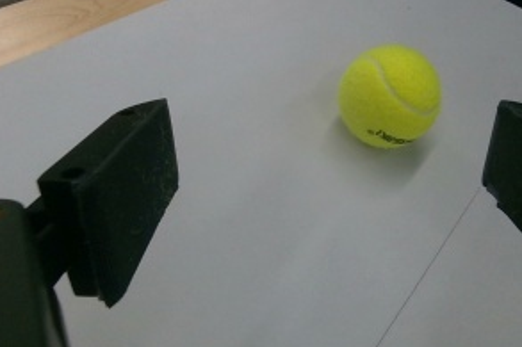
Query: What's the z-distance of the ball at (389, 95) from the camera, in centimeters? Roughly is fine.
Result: 22 cm
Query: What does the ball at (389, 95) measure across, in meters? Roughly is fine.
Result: 0.06 m
